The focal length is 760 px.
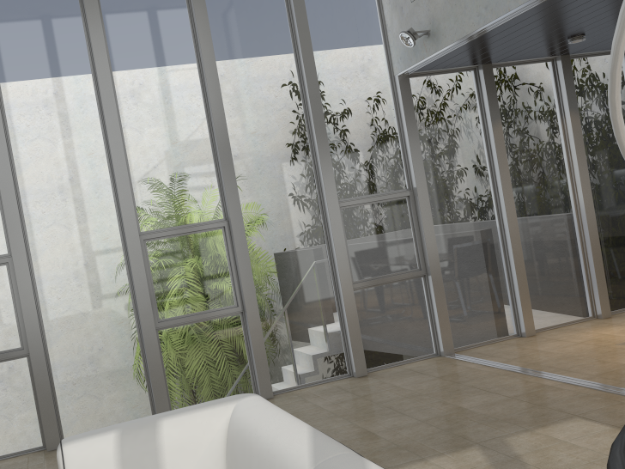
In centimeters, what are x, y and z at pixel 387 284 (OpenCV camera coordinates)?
(71, 47, 721)

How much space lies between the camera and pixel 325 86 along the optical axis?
709cm

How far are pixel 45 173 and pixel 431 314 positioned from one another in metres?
3.75

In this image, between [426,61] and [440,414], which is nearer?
[440,414]

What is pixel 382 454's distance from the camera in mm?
4608

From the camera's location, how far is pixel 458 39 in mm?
6186

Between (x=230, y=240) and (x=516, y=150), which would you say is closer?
(x=230, y=240)

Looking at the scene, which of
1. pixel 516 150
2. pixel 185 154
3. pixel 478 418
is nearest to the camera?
pixel 478 418

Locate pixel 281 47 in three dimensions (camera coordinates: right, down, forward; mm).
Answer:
(-287, -1697, 6958)

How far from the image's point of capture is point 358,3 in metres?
7.24

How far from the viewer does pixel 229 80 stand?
6784 mm

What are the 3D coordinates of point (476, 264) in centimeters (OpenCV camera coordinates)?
(160, 29, 754)

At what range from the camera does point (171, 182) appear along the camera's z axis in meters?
6.57

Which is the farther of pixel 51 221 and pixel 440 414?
pixel 51 221

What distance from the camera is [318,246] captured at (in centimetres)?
699

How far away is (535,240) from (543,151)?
903 millimetres

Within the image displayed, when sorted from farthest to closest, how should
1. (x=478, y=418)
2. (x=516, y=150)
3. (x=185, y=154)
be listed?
(x=516, y=150)
(x=185, y=154)
(x=478, y=418)

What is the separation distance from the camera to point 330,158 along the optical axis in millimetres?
6948

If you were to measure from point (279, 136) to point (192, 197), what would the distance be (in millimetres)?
980

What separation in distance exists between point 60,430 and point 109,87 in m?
2.88

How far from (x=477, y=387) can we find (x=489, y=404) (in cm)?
51

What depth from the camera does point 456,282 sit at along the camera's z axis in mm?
7455

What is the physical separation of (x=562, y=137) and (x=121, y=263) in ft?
15.2
